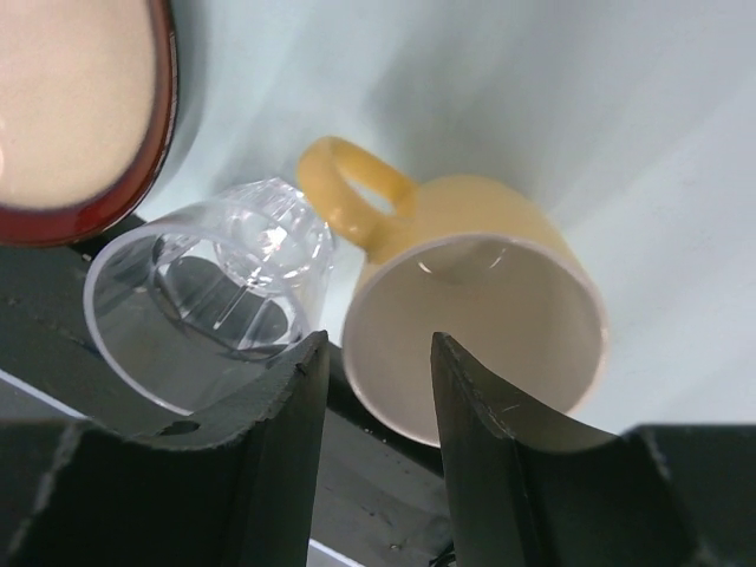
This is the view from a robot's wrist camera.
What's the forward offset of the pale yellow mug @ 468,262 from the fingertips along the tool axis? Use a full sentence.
To be level with the pale yellow mug @ 468,262, the gripper must still advance 0.074 meters.
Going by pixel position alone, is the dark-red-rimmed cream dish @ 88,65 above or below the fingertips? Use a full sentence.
In the photo, the dark-red-rimmed cream dish @ 88,65 is above the fingertips.
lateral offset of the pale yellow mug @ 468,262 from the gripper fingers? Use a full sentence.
To be in line with the pale yellow mug @ 468,262, the fingertips should slide 0.044 meters right.
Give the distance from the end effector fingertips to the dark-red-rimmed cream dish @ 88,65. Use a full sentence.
Measured from the fingertips, the dark-red-rimmed cream dish @ 88,65 is 0.183 meters away.
